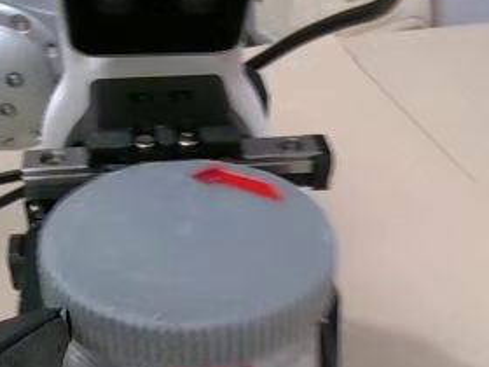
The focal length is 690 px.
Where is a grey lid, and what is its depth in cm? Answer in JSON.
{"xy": [182, 266], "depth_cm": 10.8}
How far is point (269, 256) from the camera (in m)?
0.111
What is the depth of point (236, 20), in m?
0.157
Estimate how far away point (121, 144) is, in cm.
16.2
